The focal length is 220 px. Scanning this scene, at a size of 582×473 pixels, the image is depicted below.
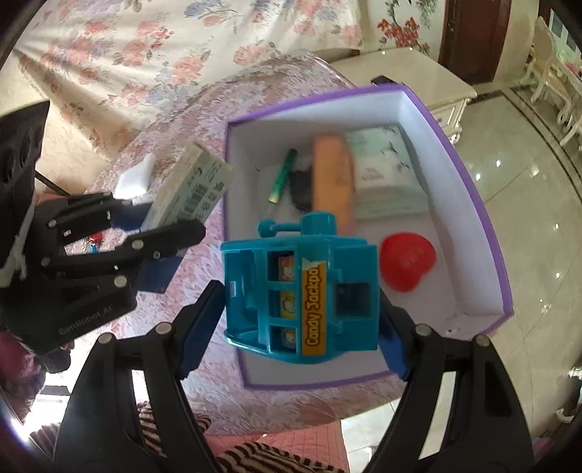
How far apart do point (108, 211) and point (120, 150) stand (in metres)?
0.899

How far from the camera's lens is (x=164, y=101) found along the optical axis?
2.173ft

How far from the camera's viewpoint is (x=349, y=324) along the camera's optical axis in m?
0.082

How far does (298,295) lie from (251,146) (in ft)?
0.883

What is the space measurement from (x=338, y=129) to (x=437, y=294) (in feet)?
0.858

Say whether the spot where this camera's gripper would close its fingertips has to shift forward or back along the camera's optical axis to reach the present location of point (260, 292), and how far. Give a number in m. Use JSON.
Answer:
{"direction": "back", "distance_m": 0.041}

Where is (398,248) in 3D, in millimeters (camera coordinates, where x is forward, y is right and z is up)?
(235, 118, -24)

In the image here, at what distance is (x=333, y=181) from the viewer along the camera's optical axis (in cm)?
26.1

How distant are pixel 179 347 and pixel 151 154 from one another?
525mm

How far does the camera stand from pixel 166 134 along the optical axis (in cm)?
49.1

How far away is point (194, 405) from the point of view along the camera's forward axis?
0.806ft

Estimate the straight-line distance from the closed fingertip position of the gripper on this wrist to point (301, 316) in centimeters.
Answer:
4.9

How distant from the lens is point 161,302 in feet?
1.054

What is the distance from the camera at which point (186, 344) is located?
0.220 feet

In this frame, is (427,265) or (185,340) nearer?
(185,340)

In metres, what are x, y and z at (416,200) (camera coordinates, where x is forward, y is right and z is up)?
(0.259, 0.158, 0.035)

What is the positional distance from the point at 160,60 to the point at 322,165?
750 millimetres

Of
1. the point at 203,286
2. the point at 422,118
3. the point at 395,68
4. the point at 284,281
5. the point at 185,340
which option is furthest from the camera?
the point at 395,68

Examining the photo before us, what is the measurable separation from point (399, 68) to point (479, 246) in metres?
0.962

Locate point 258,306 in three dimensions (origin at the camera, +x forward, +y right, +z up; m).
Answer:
(0.088, -0.015, -0.032)

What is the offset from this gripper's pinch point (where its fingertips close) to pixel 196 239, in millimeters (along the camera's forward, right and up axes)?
(2, -62, 29)

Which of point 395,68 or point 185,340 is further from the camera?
point 395,68

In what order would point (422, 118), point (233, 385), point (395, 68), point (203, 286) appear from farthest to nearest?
point (395, 68), point (203, 286), point (233, 385), point (422, 118)

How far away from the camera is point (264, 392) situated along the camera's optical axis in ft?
0.787

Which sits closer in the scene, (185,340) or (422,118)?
(185,340)

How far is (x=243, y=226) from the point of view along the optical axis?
0.796 feet

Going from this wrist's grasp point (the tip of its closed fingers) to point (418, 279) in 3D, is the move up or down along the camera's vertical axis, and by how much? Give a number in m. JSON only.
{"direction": "down", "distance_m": 0.024}
